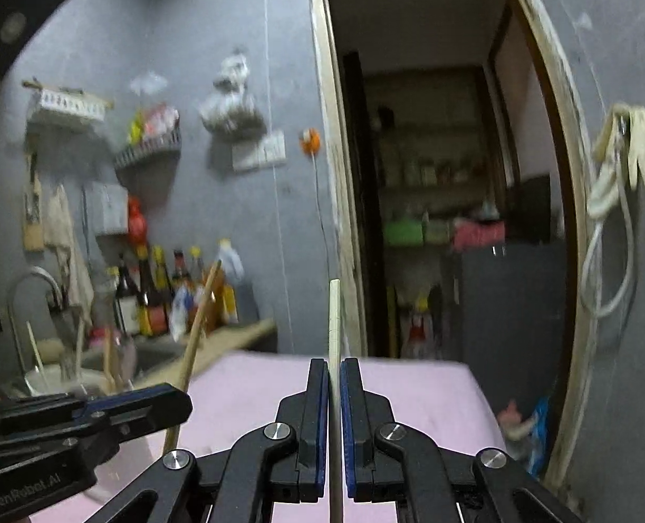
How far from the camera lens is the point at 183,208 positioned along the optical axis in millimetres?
1005

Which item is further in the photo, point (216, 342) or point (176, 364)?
point (216, 342)

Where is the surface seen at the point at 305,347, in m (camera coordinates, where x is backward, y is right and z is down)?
(-0.933, -0.050, 0.254)

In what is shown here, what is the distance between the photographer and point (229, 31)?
35.71 inches

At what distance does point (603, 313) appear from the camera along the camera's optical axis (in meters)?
0.598

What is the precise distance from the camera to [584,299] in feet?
2.073

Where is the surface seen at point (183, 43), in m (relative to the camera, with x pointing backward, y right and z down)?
(-0.964, -0.535, -0.855)

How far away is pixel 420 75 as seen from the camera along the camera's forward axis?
1.928 metres

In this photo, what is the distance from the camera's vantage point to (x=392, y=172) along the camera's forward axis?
2.064m

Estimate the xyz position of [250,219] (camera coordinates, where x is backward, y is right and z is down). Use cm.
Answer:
(-94.0, -21.2, -12.6)

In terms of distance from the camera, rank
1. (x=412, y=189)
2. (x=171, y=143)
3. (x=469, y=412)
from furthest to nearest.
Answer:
(x=412, y=189), (x=171, y=143), (x=469, y=412)

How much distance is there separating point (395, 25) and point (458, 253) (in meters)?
1.510

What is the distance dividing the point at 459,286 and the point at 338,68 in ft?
2.912

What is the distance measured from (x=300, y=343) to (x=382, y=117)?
66.94 inches

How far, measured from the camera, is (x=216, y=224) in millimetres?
973

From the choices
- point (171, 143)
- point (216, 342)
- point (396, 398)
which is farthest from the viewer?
point (171, 143)

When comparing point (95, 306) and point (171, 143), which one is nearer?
point (95, 306)

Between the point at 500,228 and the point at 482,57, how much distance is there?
3.974ft

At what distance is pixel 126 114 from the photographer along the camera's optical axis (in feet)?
3.259

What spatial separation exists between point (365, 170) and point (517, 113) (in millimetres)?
962

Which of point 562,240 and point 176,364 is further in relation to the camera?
point 562,240

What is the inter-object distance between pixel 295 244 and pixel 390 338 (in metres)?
1.183

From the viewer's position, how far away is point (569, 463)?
0.711m
